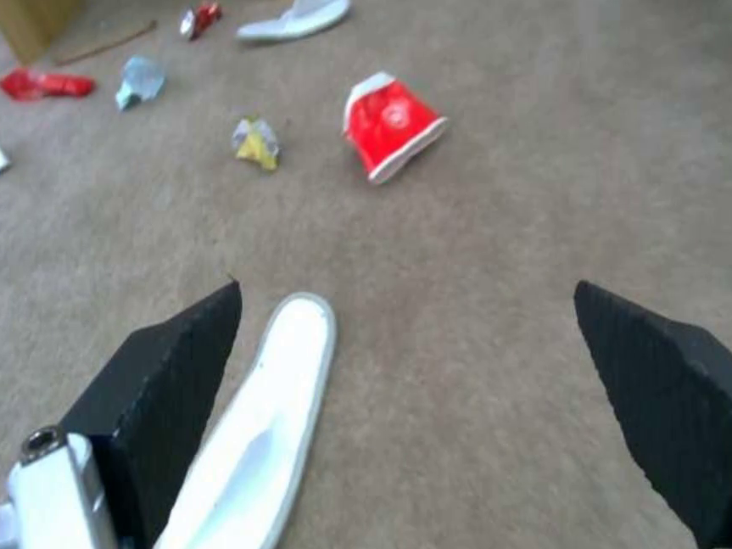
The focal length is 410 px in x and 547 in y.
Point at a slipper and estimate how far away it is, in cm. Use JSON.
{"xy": [236, 499], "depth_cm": 36.0}
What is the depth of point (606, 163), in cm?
55.9
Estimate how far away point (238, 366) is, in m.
0.47
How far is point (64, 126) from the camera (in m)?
0.84
